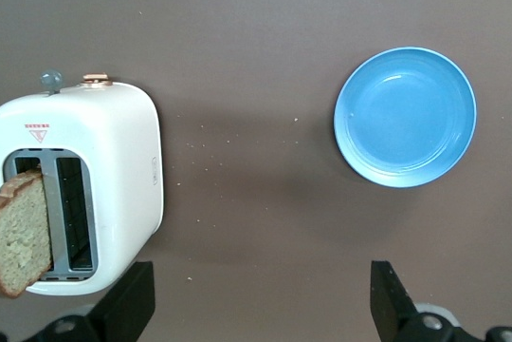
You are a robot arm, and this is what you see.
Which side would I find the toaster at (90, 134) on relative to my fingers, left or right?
left
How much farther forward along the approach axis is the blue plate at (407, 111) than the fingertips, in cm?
about 37.0 centimetres
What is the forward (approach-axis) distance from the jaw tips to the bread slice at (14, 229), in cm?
about 17.4 centimetres
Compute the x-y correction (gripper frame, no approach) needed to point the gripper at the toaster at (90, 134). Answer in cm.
left by 18.6 centimetres / up by 3.9 centimetres
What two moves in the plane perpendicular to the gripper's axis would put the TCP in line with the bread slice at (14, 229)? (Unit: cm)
left by 24.6 centimetres / down by 4.7 centimetres
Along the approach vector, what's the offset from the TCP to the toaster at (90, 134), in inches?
about 8.1 inches
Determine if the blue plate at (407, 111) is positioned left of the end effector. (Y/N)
N
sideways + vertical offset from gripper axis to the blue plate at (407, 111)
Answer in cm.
right by 18.3 centimetres / up by 5.5 centimetres
